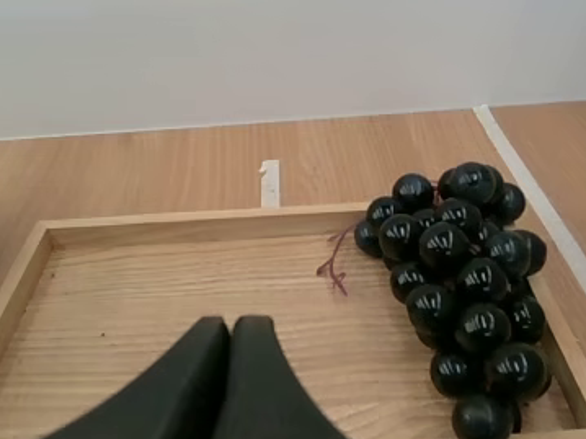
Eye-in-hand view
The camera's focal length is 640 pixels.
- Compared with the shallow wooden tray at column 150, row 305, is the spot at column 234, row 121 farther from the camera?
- yep
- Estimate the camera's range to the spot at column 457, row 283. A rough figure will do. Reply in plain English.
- I'd estimate 26 cm.
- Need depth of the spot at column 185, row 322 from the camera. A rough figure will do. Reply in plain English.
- 31 cm from the camera.
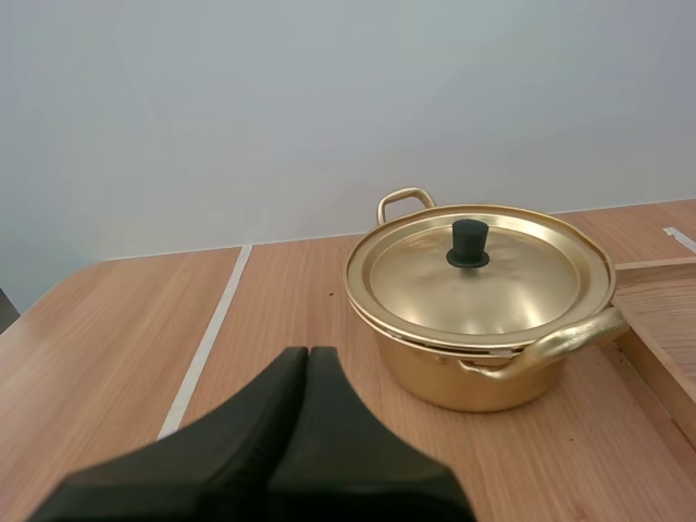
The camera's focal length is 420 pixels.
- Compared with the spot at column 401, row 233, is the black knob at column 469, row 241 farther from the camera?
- nope
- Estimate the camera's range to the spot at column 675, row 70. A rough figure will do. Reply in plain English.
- I'd estimate 40 cm.
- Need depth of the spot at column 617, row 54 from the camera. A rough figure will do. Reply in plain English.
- 40 cm from the camera.
